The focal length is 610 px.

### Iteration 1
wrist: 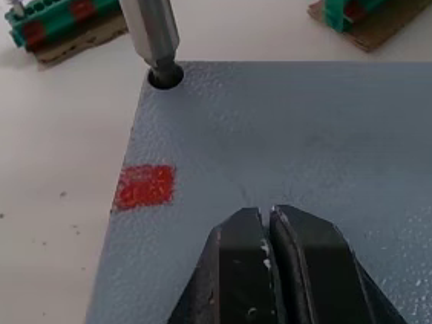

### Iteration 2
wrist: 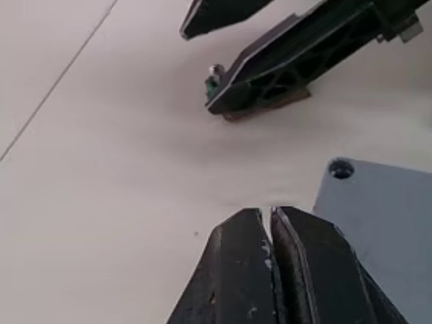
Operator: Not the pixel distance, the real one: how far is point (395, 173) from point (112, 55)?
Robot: 0.200 m
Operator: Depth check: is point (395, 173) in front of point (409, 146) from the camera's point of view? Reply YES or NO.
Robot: YES
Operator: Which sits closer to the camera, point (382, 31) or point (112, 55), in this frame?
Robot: point (382, 31)
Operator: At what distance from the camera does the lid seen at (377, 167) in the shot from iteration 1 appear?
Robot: 0.111 m
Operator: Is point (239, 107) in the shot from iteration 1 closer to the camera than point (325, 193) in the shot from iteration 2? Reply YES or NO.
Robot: YES
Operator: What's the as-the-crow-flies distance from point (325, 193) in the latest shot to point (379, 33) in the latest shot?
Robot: 0.093 m
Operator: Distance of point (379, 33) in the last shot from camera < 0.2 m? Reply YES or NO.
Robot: NO
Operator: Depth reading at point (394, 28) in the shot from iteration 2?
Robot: 0.240 m
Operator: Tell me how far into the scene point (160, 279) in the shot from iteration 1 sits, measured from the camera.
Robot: 0.102 m
